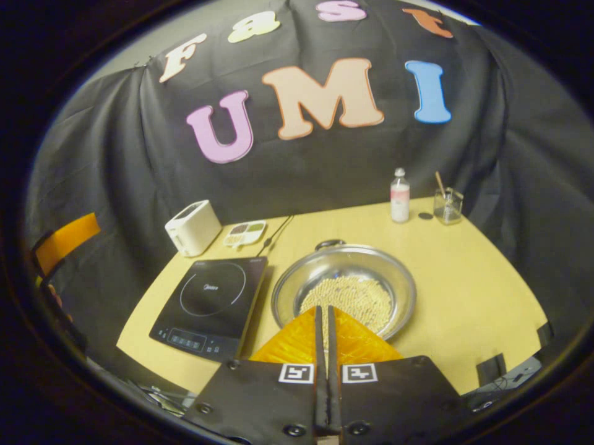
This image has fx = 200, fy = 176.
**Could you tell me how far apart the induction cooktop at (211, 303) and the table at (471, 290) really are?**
56.2 centimeters

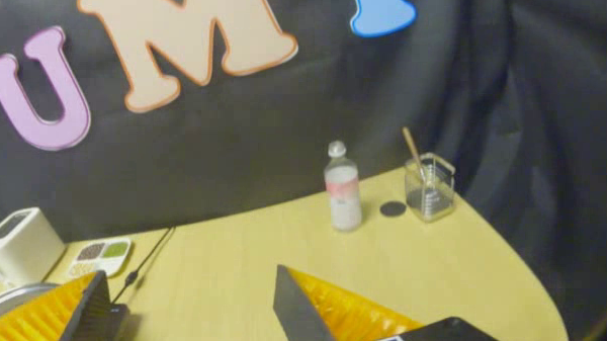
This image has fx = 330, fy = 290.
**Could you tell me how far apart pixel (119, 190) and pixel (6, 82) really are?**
40.8 centimeters

